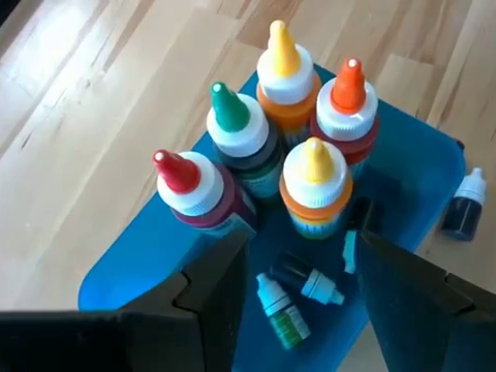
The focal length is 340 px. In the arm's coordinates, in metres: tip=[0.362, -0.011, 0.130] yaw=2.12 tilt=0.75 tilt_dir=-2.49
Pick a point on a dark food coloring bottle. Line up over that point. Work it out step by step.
Dark food coloring bottle: at (462, 216)
Spot straight below the gripper: (310, 284)
Error right in the picture: about 0.095 m
Error up in the picture: about 0.038 m
Picture right, in the arm's axes = (cos(yaw), sin(yaw)) = (cos(2.12), sin(2.12)) = (-0.522, 0.853)
Picture up, in the arm's axes = (-sin(yaw), cos(yaw)) = (-0.853, -0.522)
Move = error right * picture right + error up * picture up = 0.095 * (-0.522, 0.853) + 0.038 * (-0.853, -0.522) = (-0.082, 0.061) m
New position = tip + move = (0.362, -0.011) + (-0.082, 0.061) = (0.280, 0.050) m
Length of the move = sqrt((-0.082)^2 + 0.061^2) = 0.102 m
Lined up before the move (within 0.02 m)? 0.102 >= 0.02, so no
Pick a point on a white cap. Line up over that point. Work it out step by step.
White cap: at (471, 190)
Spot straight below the gripper: (310, 284)
Error right in the picture: about 0.103 m
Error up in the picture: about 0.054 m
Picture right, in the arm's axes = (cos(yaw), sin(yaw)) = (cos(2.12), sin(2.12)) = (-0.522, 0.853)
Picture up, in the arm's axes = (-sin(yaw), cos(yaw)) = (-0.853, -0.522)
Move = error right * picture right + error up * picture up = 0.103 * (-0.522, 0.853) + 0.054 * (-0.853, -0.522) = (-0.100, 0.060) m
New position = tip + move = (0.362, -0.011) + (-0.100, 0.060) = (0.262, 0.049) m
Length of the move = sqrt((-0.100)^2 + 0.060^2) = 0.117 m
Lined up before the move (within 0.02 m)? 0.117 >= 0.02, so no
